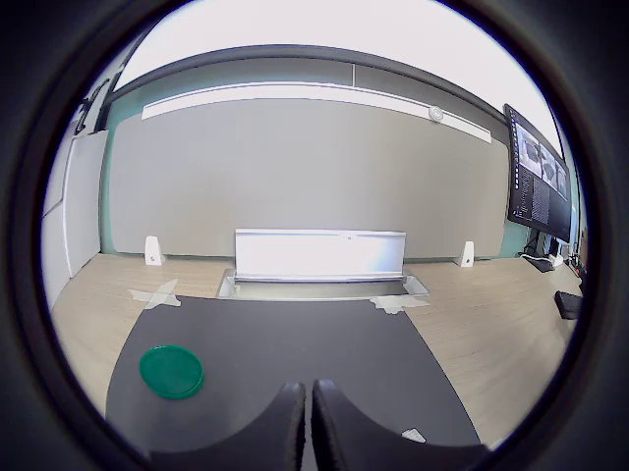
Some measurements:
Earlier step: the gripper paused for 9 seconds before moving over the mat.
Can you tell how far the spot at <356, 296> is from the camera (cm)? -> Somewhere near 44.2 centimeters.
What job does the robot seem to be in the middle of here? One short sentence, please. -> It seems to be a tabletop handling task, with the gripper held over a dark mat that has a few small items on it.
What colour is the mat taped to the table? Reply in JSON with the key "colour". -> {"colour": "dark grey"}
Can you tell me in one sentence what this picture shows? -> A round fisheye view of a wooden desk with a taped-down mat, a round dish-like object and a small pale piece on it, a pale panel behind, and a monitor off to the right.
So how far away from us is the green lid at <171, 371> in this picture (cm)? -> I'd say 22.0 centimeters.
What's the range from the camera to the spot at <208, 435> (cm)? -> About 15.1 centimeters from the camera.
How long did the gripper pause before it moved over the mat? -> 9 seconds
